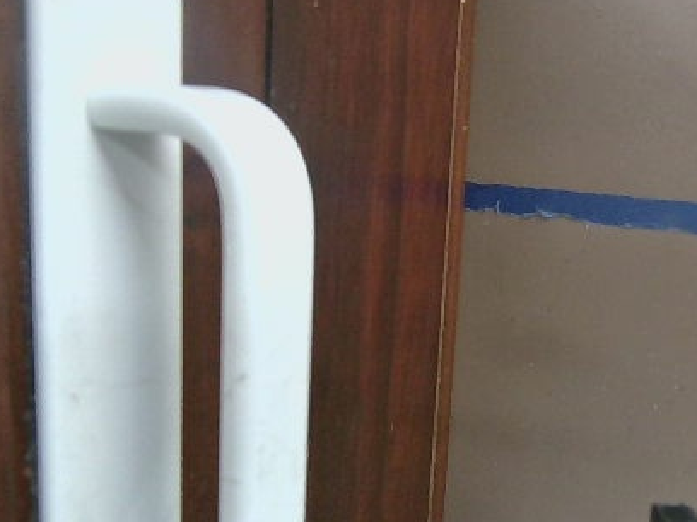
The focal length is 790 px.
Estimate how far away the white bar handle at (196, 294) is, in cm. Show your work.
Real span: about 3.9 cm
Edge pixels: (32, 298), (309, 292)
Span in the image = sqrt((309 - 32)^2 + (298 - 292)^2) = 277 px
Depth = focal length * real span / span in the image = 790 * 3.9 / 277 = 11.1 cm
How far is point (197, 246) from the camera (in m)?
0.142
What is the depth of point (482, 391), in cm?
27.7
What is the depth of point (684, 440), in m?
0.250
